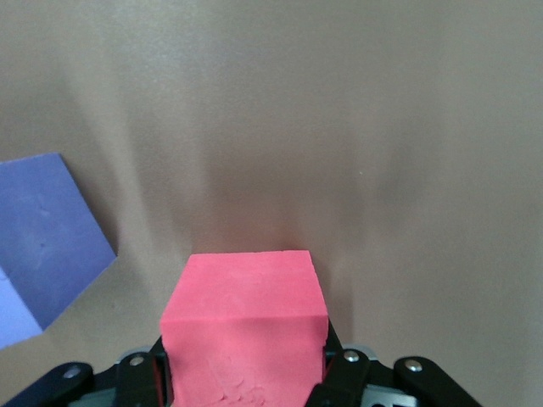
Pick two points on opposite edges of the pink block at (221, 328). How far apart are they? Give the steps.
Physical size ≈ 5.9 cm
Endpoints: (160, 328), (327, 328)
Size in the image = 327 − 160 = 167 px
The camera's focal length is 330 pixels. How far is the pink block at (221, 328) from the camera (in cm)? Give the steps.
Depth = focal length × physical size ÷ size in the image = 330 × 5.9 ÷ 167 = 11.7 cm
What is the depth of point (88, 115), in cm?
15.1
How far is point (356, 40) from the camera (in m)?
0.147
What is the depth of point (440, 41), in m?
0.149
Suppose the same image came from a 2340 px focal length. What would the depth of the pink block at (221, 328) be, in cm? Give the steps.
Depth = focal length × physical size ÷ size in the image = 2340 × 5.9 ÷ 167 = 82.7 cm
